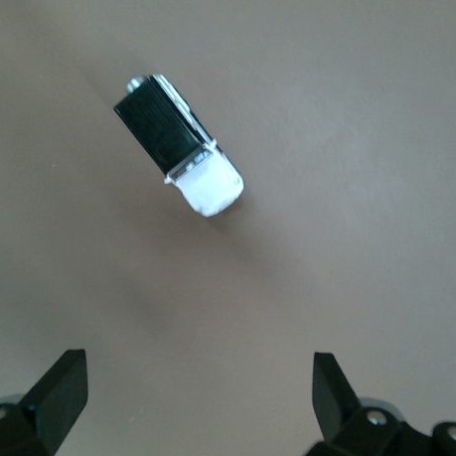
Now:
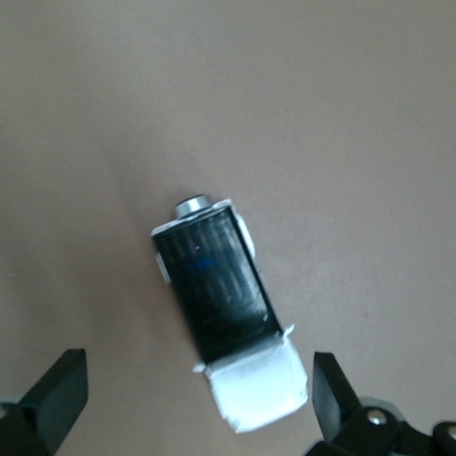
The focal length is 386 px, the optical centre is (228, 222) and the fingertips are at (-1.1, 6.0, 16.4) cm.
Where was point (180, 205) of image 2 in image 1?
[129, 87]
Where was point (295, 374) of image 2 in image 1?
[228, 171]
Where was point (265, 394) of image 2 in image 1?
[214, 189]
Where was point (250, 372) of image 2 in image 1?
[199, 176]
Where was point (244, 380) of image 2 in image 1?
[197, 182]
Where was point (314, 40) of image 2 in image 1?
out of view
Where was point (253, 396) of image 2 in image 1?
[207, 191]
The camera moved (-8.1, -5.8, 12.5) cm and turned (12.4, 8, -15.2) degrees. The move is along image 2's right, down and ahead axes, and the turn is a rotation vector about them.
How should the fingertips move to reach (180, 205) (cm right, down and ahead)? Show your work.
Match in image 1: (129, 87)
Lens distortion: small
With the camera's turn undone = (129, 87) rotated by (-12.4, -8, 15.2) degrees = (105, 144)
Disparity in x = 105 - 180 = -75 px
Pixels from centre = 105 - 228 = -123 px
Depth = (focal length * move right - pixels from centre * move ahead) / disparity = (386 * (-8.1) - (-123) * 12.5) / (-75) = (-3126.6 - (-1537.5)) / (-75) = -1589.1 / (-75) = 21.2 cm
Right of the camera = (x - centre x) * depth / focal length = (180 - 228) * 21.2 / 386 = -2.6 cm
Down from the camera = (y - centre y) * depth / focal length = (205 - 222) * 21.2 / 386 = -0.9 cm
From the fingertips = (right, down, depth) - fingertips = (-2.6, -0.9, 21.2) - (-1.1, 6.0, 16.4) = (-1.5, -6.9, 4.8) cm
If I closed now, would that point be between the fingertips? no
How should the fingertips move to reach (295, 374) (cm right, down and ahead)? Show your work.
Match in image 1: (228, 171)
Lens distortion: small
With the camera's turn undone = (228, 171) rotated by (-12.4, -8, 15.2) degrees = (177, 249)
Disparity in y = 249 - 374 = -125 px
Pixels from centre = 249 - 222 = 27 px
Depth = (focal length * move down - pixels from centre * move ahead) / disparity = (386 * (-5.8) - 27 * 12.5) / (-125) = (-2238.8 - 337.5) / (-125) = -2576.3 / (-125) = 20.6 cm
Right of the camera = (x - centre x) * depth / focal length = (295 - 228) * 20.6 / 386 = 3.6 cm
Down from the camera = (y - centre y) * depth / focal length = (374 - 222) * 20.6 / 386 = 8.1 cm
From the fingertips = (right, down, depth) - fingertips = (3.6, 8.1, 20.6) - (-1.1, 6.0, 16.4) = (4.7, 2.1, 4.2) cm
If I closed now, would that point be between the fingertips? no
